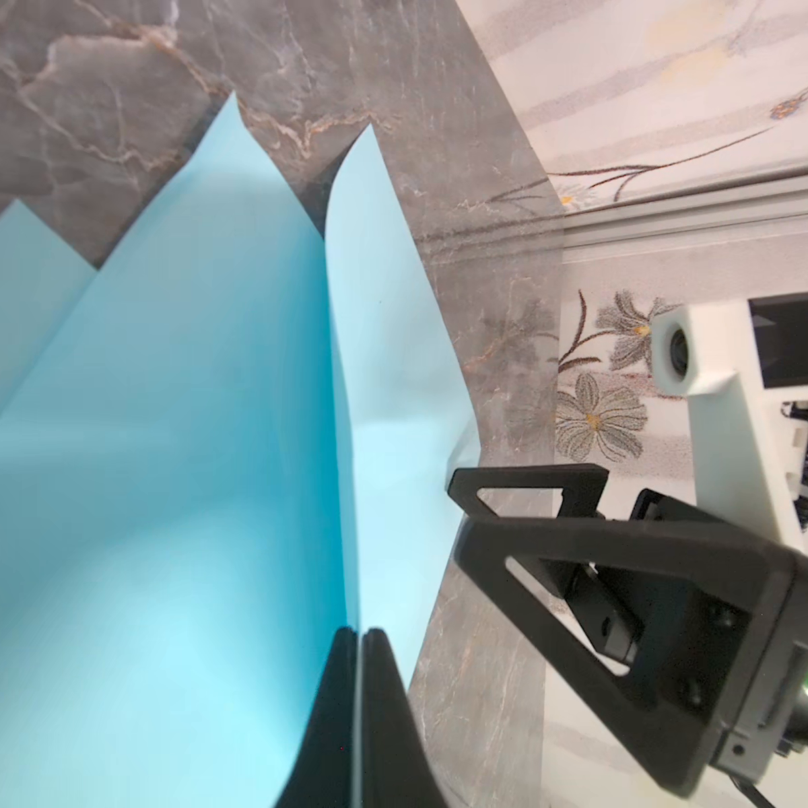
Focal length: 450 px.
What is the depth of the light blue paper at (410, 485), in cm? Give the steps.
Actual size ≈ 20.1 cm
Endpoints: (393, 188), (420, 648)
Size in pixels = √((420 - 393)² + (648 - 188)²) = 461 px
Depth = focal length × actual size / size in pixels = 450 × 20.1 / 461 = 19.6 cm
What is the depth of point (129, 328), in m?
0.095
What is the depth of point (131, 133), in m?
0.096
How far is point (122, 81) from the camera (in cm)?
9.4
